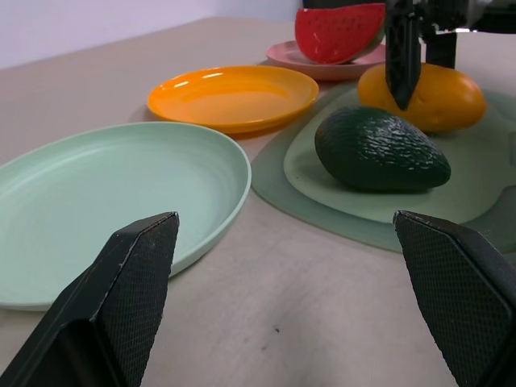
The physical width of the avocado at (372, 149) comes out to 5 cm.
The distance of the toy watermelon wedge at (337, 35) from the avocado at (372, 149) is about 28 cm.
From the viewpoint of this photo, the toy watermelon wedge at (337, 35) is 41 cm away.
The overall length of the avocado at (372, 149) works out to 8 cm.
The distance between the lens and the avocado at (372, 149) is 20 cm.
